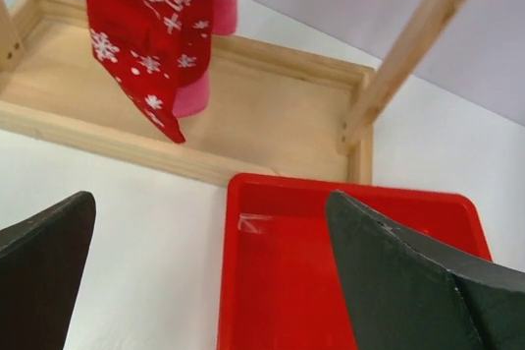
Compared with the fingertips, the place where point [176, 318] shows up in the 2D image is lower.
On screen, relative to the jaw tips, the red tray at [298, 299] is lower.
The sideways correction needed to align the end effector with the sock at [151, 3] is 3.3 cm to the left.
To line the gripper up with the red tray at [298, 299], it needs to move 9.4 cm to the right.
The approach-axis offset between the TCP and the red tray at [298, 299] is 6.6 cm.
